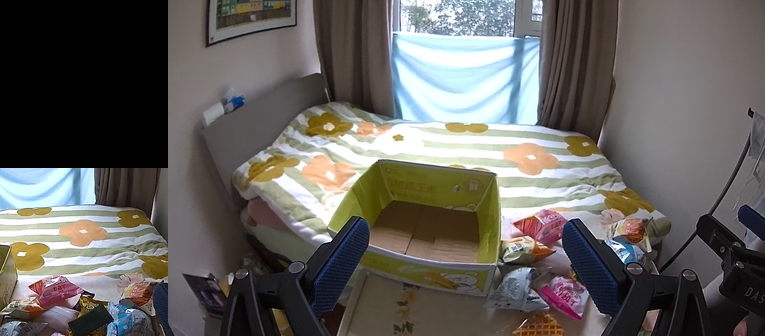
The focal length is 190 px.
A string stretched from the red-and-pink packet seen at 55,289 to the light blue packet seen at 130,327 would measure 215 millimeters.
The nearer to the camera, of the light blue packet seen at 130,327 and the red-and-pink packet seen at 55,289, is the light blue packet.
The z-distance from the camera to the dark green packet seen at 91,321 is 417 millimeters.
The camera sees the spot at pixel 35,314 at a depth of 419 millimeters.
